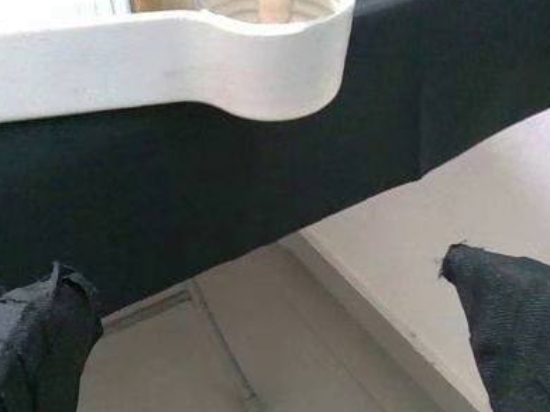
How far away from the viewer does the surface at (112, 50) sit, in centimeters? I'd say 20.8 cm.
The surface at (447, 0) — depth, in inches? That's 11.9 in.
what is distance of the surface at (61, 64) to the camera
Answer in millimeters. Its depth is about 209 mm.
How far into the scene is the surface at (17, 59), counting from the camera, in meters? I'd estimate 0.204 m.
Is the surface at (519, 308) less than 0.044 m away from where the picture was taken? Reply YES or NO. NO.
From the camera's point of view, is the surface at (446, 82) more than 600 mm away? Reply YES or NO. NO.
